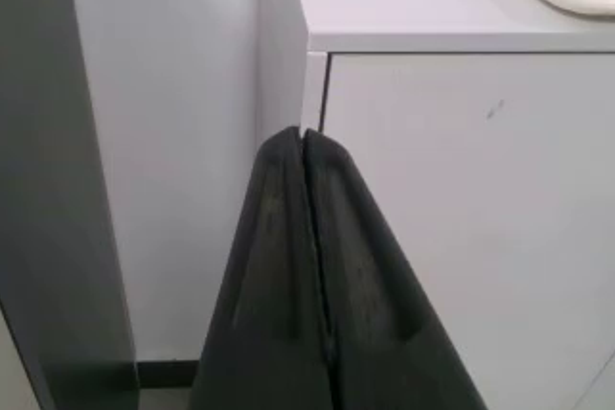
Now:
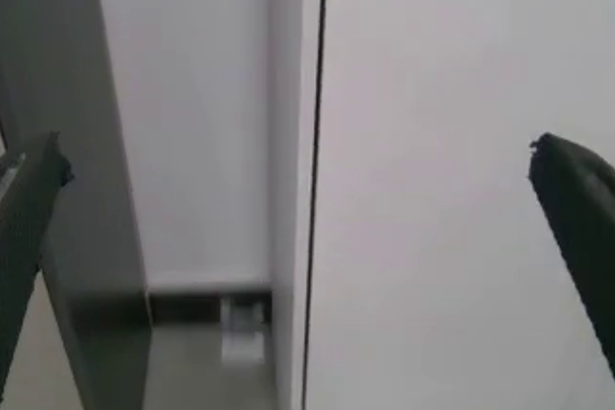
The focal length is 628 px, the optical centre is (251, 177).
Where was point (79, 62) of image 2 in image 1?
[86, 233]
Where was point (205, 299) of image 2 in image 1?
[186, 362]
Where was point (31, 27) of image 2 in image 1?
[56, 259]
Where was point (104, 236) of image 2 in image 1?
[105, 360]
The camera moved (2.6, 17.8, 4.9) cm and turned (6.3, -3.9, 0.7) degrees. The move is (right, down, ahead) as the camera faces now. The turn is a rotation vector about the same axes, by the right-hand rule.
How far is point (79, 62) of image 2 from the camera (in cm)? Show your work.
Same point in image 1: (86, 233)
Lens distortion: small
With the camera's turn undone = (86, 233) rotated by (-6.3, 3.9, -0.7) degrees = (130, 304)
Disparity in y = 304 − 62 = 242 px
Pixels from centre = 304 − 177 = 127 px
Depth = (focal length × move down − pixels from centre × move ahead) ÷ disparity = (628 × 17.8 − 127 × 4.9) ÷ 242 = (11178.4 − 622.3) ÷ 242 = 10556.1 ÷ 242 = 43.6 cm
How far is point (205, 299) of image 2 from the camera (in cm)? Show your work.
Same point in image 1: (186, 362)
Lens distortion: small
With the camera's turn undone = (186, 362) rotated by (-6.3, 3.9, -0.7) degrees = (230, 439)
Disparity in y = 439 − 299 = 140 px
Pixels from centre = 439 − 177 = 262 px
Depth = (focal length × move down − pixels from centre × move ahead) ÷ disparity = (628 × 17.8 − 262 × 4.9) ÷ 140 = (11178.4 − 1283.8) ÷ 140 = 9894.6 ÷ 140 = 70.7 cm
